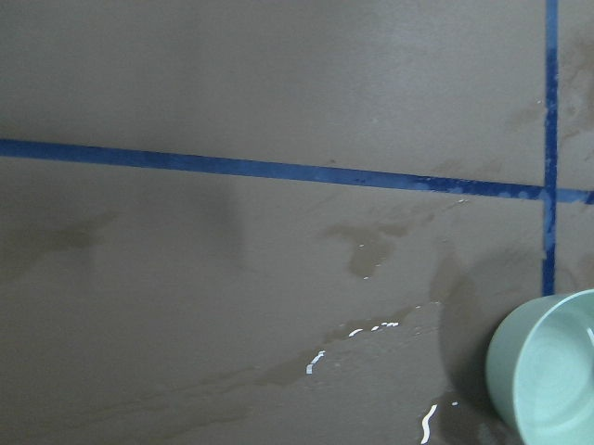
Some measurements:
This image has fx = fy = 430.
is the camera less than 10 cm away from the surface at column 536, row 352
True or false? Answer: False
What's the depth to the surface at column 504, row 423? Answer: 29 cm
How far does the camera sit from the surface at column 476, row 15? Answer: 29 cm
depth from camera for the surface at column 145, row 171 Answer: 26 cm
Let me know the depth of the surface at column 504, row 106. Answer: 30 cm
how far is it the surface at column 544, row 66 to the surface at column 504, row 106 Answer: 4 cm
